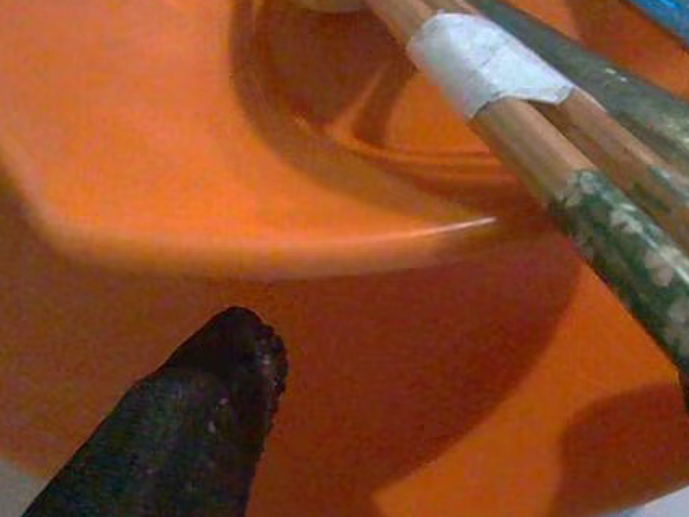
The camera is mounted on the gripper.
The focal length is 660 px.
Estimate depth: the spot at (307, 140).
about 10.5 centimetres
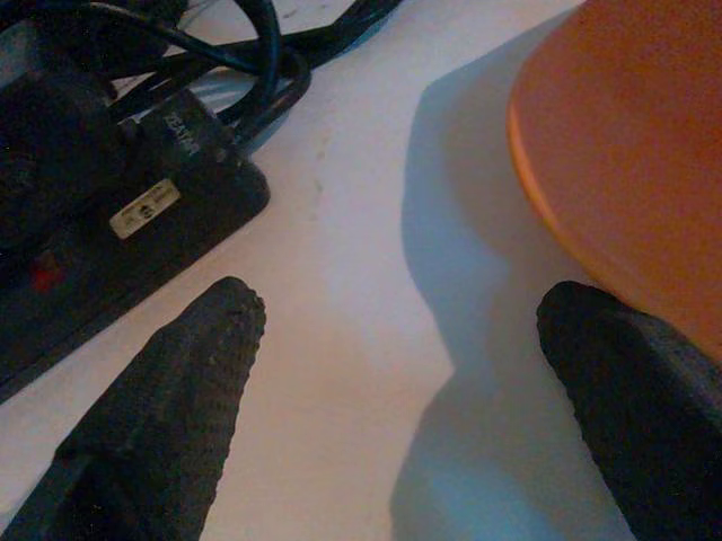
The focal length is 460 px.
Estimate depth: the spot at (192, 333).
about 7.6 centimetres
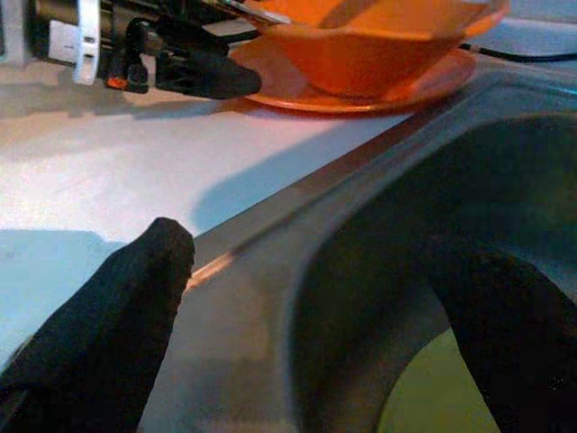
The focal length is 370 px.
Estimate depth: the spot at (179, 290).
about 9.2 centimetres
